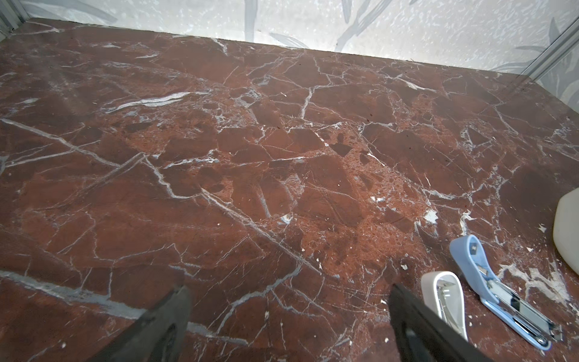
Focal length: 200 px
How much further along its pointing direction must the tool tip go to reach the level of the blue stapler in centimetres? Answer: Close to 4.4 centimeters.
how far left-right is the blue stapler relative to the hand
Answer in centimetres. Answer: Something like 20.8 centimeters to the right.
